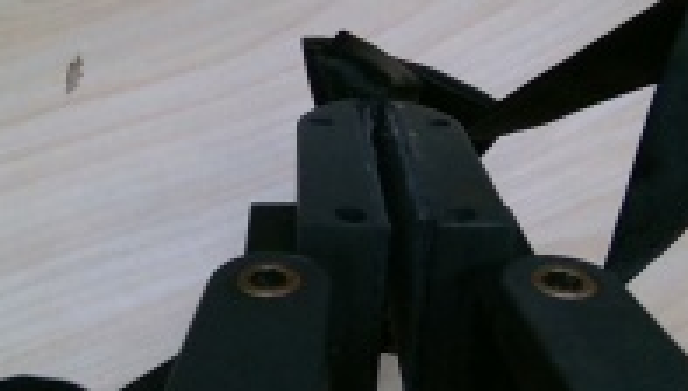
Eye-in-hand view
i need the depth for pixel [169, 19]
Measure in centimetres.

28.1 centimetres.

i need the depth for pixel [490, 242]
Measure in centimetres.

8.6 centimetres.

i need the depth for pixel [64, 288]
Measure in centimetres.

24.2 centimetres.

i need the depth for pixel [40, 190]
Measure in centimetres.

25.4 centimetres.

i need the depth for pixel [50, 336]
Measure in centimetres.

23.6 centimetres.

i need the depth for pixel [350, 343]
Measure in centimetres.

8.8 centimetres.

